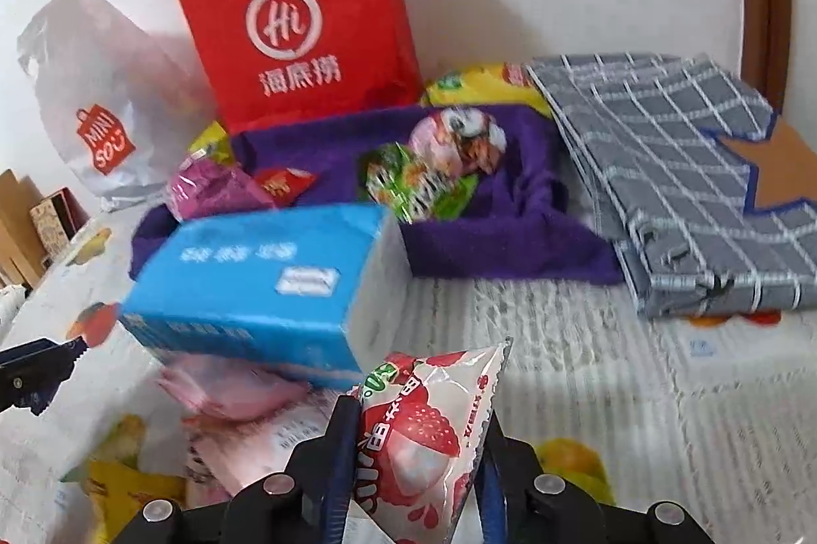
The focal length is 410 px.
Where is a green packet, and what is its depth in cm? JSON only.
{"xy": [396, 178], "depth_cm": 25.6}
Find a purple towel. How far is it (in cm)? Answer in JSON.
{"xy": [513, 232], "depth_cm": 21.4}
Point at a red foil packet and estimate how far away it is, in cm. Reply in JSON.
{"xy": [425, 410], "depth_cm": 10.2}
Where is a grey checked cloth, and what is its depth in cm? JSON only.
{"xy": [637, 122], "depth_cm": 30.4}
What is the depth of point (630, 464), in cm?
14.6
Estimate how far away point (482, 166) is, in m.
0.29
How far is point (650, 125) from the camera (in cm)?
29.8
